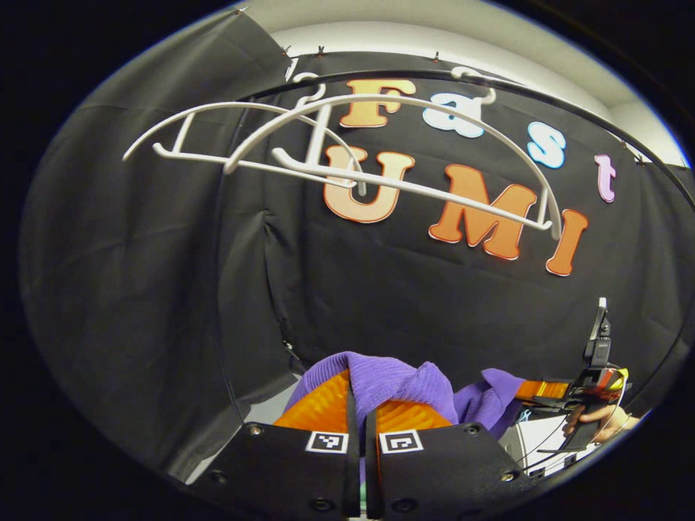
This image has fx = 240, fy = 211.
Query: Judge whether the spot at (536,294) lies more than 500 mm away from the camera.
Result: Yep.
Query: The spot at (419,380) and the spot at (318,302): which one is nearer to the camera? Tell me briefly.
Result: Closer: the spot at (419,380)
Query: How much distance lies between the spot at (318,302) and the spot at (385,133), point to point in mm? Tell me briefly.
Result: roughly 809 mm
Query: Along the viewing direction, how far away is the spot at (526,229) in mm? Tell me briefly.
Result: Maybe 650 mm.
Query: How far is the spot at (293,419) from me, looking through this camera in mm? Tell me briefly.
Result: It's 76 mm away.
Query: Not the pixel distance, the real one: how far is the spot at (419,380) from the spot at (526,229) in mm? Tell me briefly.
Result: It comes to 845 mm.
